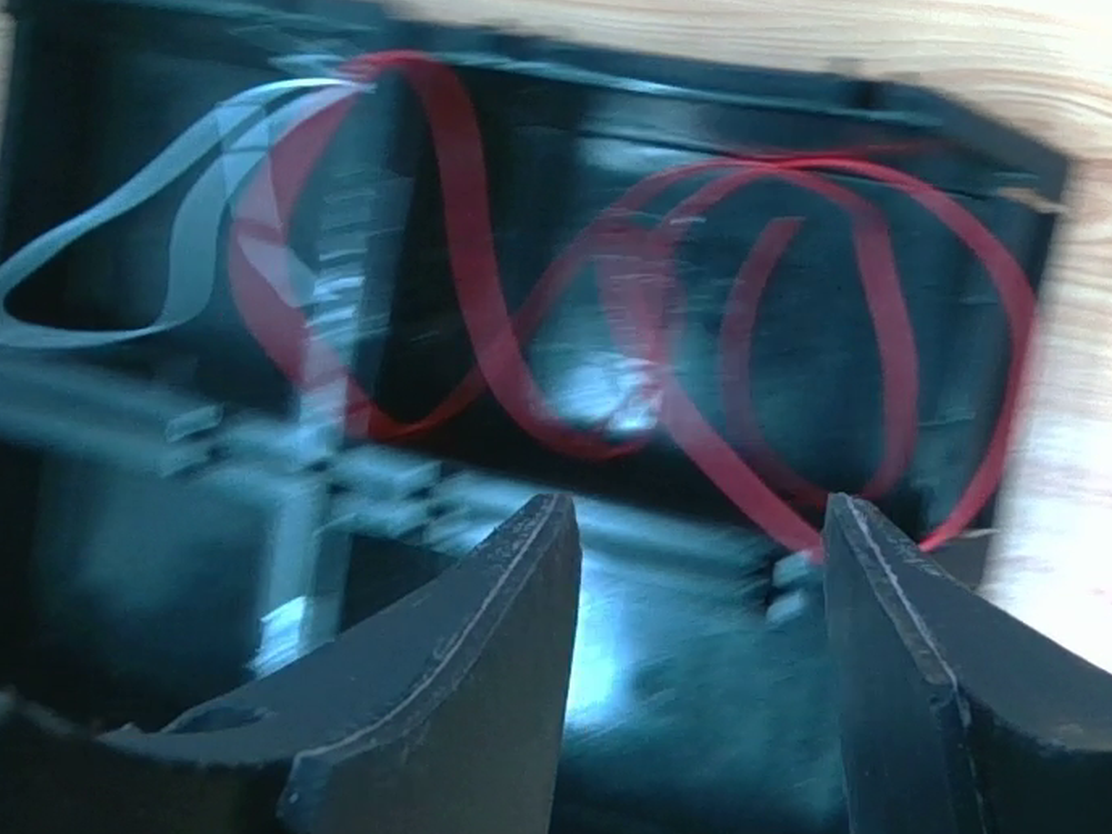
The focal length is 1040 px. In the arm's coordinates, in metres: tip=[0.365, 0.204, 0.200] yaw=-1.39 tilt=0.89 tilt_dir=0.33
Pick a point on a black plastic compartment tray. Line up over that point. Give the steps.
Black plastic compartment tray: at (178, 529)
Spot straight below the gripper: (808, 453)
Error right in the image ≈ -0.222 m
Error up in the image ≈ -0.029 m
Image right, in the arm's axes = (cos(yaw), sin(yaw)) = (cos(-1.39), sin(-1.39)) = (0.180, -0.984)
Image up, in the arm's axes = (-sin(yaw), cos(yaw)) = (0.984, 0.180)
Move = error right · image right + error up · image up = -0.222 · (0.180, -0.984) + (-0.029) · (0.984, 0.180) = (-0.068, 0.213) m
Target = tip + move = (0.365, 0.204) + (-0.068, 0.213) = (0.297, 0.417) m
Distance to move = √((-0.068)² + 0.213²) = 0.224 m
Lined up before moving (within 0.02 m)? 0.224 ≥ 0.02, so no
